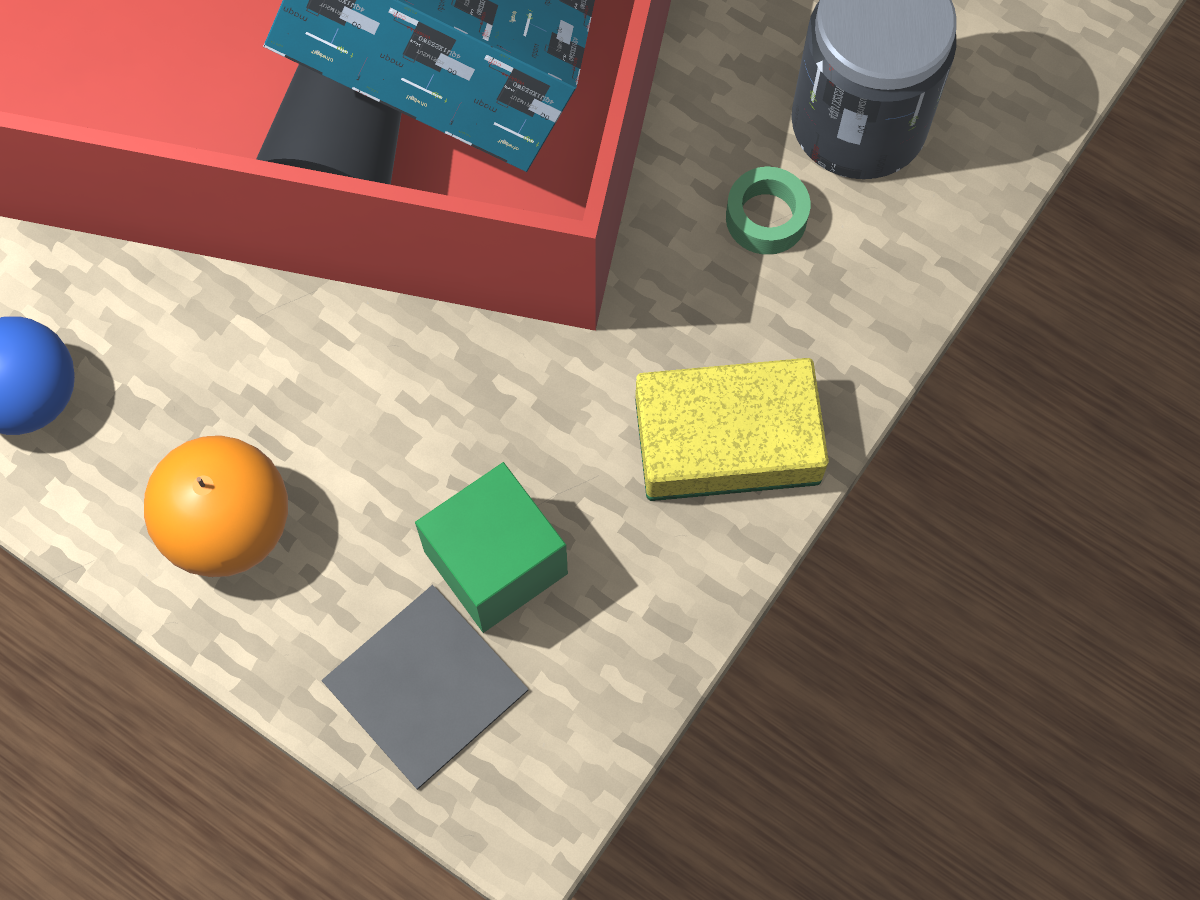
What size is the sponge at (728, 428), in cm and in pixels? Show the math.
Actual size ~ 10.2 cm
Endpoints: (639, 437), (822, 420)
Apparent size = sqrt((822 - 639)**2 + (437 - 420)**2) = 184 px
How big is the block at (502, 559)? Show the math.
Actual size ~ 7.4 cm
Endpoints: (456, 493), (530, 599)
Apparent size = sqrt((530 - 456)**2 + (599 - 493)**2) = 129 px
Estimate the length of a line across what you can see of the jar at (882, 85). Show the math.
Actual size ~ 8.1 cm
Endpoints: (800, 69), (940, 97)
Apparent size = sqrt((940 - 800)**2 + (97 - 69)**2) = 143 px
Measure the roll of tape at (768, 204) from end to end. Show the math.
Actual size ~ 5.3 cm
Endpoints: (768, 167), (768, 254)
Apparent size = 254 - 167 = 87 px
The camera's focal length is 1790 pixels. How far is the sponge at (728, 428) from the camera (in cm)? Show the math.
Depth = focal length * actual size / apparent size = 1790 * 10.2 / 184 = 99.2 cm
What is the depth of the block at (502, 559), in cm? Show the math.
Depth = focal length * actual size / apparent size = 1790 * 7.4 / 129 = 102.7 cm
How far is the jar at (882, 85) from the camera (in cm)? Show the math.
Depth = focal length * actual size / apparent size = 1790 * 8.1 / 143 = 101.4 cm
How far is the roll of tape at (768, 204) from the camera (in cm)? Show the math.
Depth = focal length * actual size / apparent size = 1790 * 5.3 / 87 = 109.0 cm
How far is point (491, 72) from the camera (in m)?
0.943
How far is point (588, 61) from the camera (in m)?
1.108
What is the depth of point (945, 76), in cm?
100.4
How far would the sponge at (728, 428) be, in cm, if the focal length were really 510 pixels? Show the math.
Depth = focal length * actual size / apparent size = 510 * 10.2 / 184 = 28.3 cm
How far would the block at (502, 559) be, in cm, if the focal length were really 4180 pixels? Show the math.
Depth = focal length * actual size / apparent size = 4180 * 7.4 / 129 = 239.8 cm
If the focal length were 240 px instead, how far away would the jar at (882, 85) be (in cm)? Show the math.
Depth = focal length * actual size / apparent size = 240 * 8.1 / 143 = 13.6 cm
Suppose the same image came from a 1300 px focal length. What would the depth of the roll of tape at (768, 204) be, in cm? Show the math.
Depth = focal length * actual size / apparent size = 1300 * 5.3 / 87 = 79.2 cm
